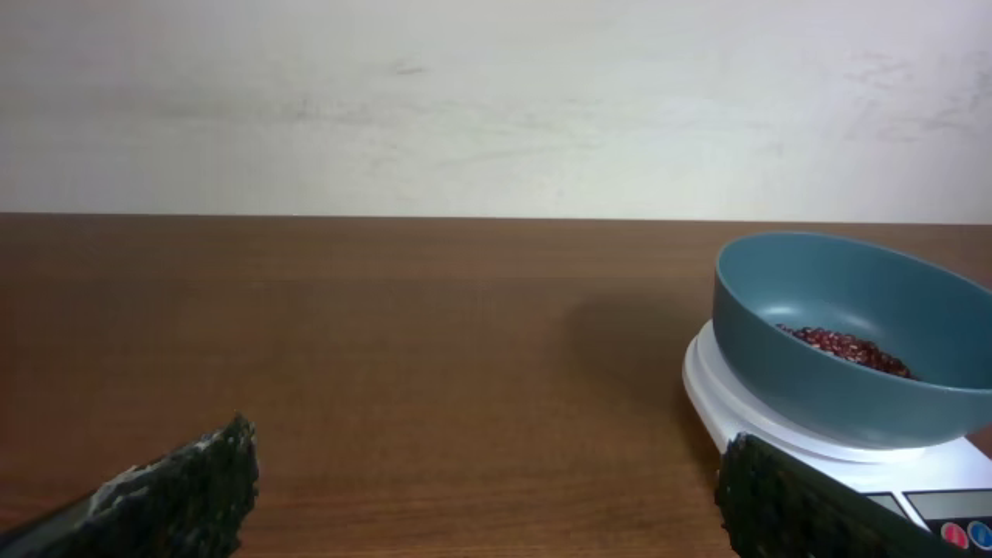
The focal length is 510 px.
Query: How far are the gripper fingertips from the scale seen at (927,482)?
Result: 0.313 m
Query: In gripper-forward terms, how far away is the bowl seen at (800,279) from the tips?
Result: 0.265 m
Query: The bowl right of the gripper?
Result: Yes
